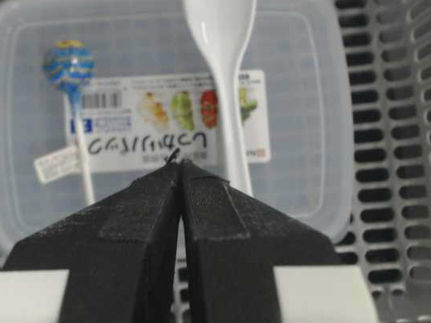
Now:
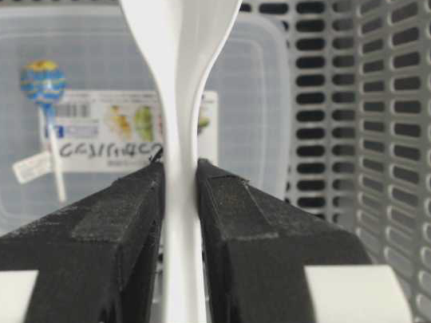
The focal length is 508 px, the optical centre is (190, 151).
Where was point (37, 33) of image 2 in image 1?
[63, 22]
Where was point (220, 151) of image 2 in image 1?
[272, 141]
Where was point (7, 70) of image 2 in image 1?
[29, 62]
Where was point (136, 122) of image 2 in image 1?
[174, 109]
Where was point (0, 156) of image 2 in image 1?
[19, 157]
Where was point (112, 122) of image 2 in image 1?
[147, 111]
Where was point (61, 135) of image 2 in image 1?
[89, 130]
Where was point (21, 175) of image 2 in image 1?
[43, 173]
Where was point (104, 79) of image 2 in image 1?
[136, 65]
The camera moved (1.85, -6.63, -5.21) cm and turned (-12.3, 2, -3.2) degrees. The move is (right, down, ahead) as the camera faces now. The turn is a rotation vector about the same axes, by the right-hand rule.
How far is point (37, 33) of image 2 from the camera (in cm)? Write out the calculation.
Same point in image 1: (63, 22)
Lens distortion: small
With the camera's turn undone = (63, 22) rotated by (12.3, -2, 3.2) degrees = (44, -113)
Disparity in y = -113 − 33 = -146 px
Pixels from centre = -113 − 151 = -264 px
Depth = (focal length × move down − pixels from centre × move ahead) ÷ disparity = (508 × (-6.63) − (-264) × (-5.21)) ÷ (-146) = (-3368.04 − 1375.44) ÷ (-146) = -4743.48 ÷ (-146) = 32.5 cm
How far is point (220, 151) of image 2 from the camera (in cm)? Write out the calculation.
Same point in image 1: (272, 141)
Lens distortion: small
With the camera's turn undone = (272, 141) rotated by (12.3, -2, 3.2) degrees = (259, 34)
Disparity in y = 34 − 151 = -117 px
Pixels from centre = 34 − 151 = -117 px
Depth = (focal length × move down − pixels from centre × move ahead) ÷ disparity = (508 × (-6.63) − (-117) × (-5.21)) ÷ (-117) = (-3368.04 − 609.57) ÷ (-117) = -3977.61 ÷ (-117) = 34.0 cm
